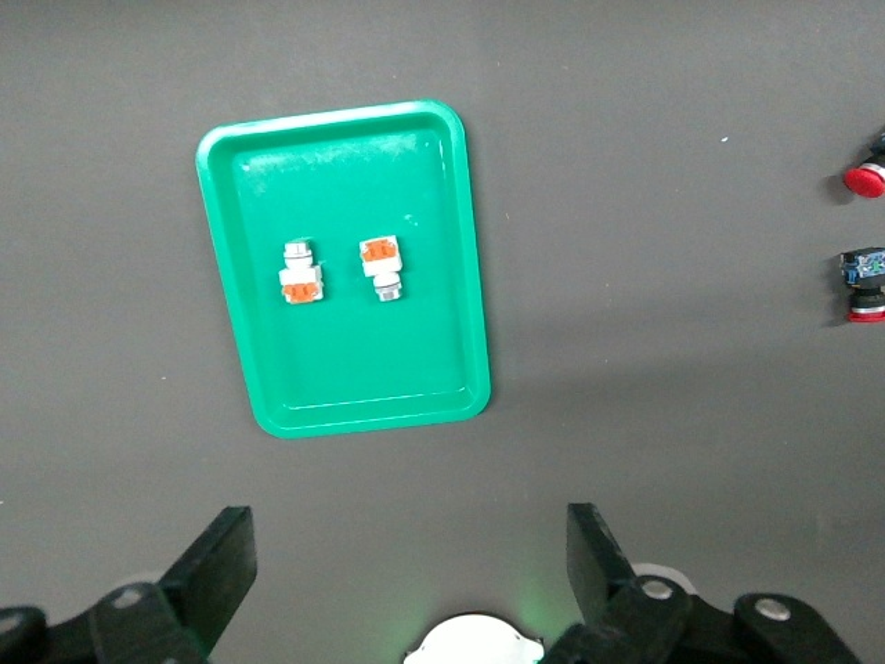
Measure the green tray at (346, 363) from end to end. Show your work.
Physical size ≈ 33.2 cm
Edge pixels: (326, 112), (361, 430)
Size in the image = √((361 - 326)² + (430 - 112)²) = 320 px
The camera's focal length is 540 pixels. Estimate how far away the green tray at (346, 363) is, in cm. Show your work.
Distance from the camera = focal length × physical size / size in the image = 540 × 33.2 / 320 = 56.0 cm
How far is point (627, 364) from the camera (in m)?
0.605
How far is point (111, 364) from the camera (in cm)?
60.6
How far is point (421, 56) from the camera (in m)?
0.518
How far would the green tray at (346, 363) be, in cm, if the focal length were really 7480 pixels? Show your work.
Distance from the camera = focal length × physical size / size in the image = 7480 × 33.2 / 320 = 776.1 cm
